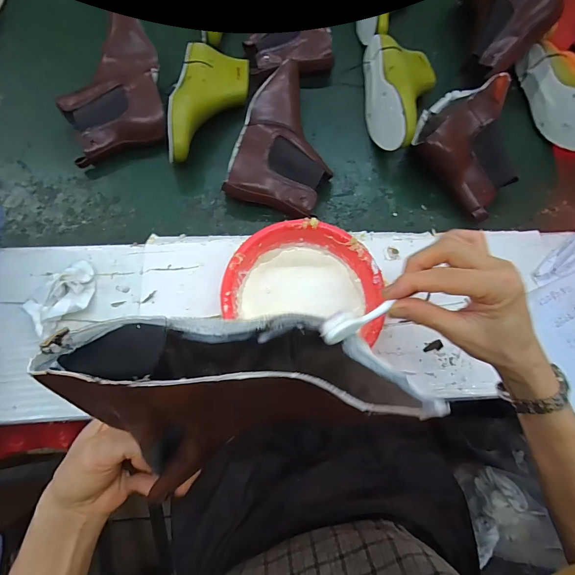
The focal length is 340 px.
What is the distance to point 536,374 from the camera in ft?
0.911

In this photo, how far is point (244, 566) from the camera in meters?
0.291

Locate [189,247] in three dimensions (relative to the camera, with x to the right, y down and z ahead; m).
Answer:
(-0.142, -0.059, 0.493)

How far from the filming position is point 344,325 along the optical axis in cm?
25.9

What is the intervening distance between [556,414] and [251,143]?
0.492 meters

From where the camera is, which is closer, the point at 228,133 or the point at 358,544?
the point at 358,544

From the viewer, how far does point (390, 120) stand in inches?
22.18

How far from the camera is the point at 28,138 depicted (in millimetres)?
594

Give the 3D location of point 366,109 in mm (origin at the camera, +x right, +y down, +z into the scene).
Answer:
(147, -332, 634)

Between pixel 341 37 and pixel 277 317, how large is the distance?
70.3 cm

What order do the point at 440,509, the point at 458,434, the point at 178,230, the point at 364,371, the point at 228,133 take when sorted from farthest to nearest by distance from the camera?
the point at 458,434
the point at 228,133
the point at 178,230
the point at 440,509
the point at 364,371

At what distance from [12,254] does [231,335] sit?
1.399 ft

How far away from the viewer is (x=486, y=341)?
0.882 feet

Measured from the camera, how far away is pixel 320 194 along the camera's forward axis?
0.578 meters

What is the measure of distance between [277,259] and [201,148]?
281 mm

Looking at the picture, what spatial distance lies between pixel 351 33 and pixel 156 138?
0.446 metres

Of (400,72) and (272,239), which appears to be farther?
(400,72)

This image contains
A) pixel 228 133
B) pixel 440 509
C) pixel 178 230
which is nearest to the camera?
pixel 440 509

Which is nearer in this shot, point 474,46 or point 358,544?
point 358,544

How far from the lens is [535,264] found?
1.661 ft

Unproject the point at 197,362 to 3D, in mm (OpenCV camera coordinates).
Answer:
(-61, 50, 229)

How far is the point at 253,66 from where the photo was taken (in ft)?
2.058

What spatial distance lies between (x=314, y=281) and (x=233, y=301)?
0.375ft
